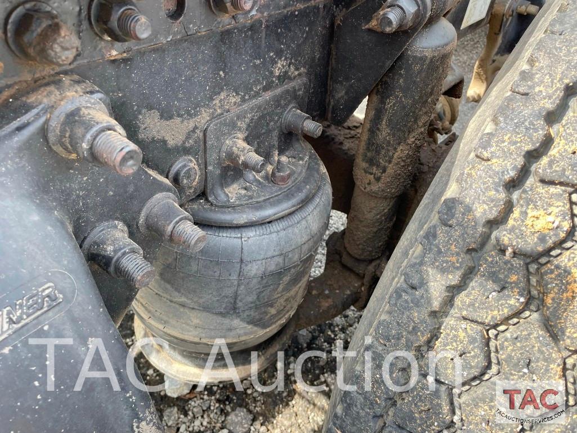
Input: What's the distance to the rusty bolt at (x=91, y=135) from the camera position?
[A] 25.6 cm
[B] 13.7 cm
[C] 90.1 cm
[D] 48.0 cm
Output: [D] 48.0 cm
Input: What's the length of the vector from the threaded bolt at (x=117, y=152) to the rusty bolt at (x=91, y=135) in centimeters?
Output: 2.4 cm
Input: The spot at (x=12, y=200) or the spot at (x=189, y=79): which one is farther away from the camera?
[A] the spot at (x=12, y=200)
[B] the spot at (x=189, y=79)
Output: [B] the spot at (x=189, y=79)
